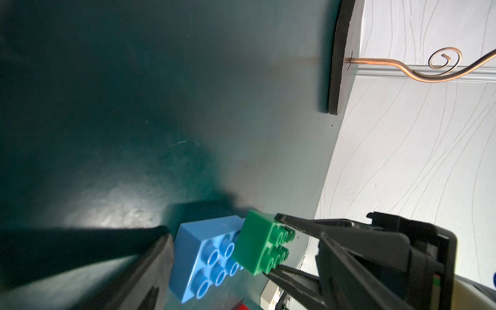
In the end effector's own frame, reaching the green studded plastic brick @ (259, 253) takes a move of 8 millimetres to the right, 17 millimetres down and 9 millimetres forward.
From the hand camera's perspective, the blue brick @ (204, 244) is offset from the gripper centerline by 3 millimetres up.
The off-center distance of the blue brick @ (204, 244) from the gripper centerline is 23 millimetres to the left.
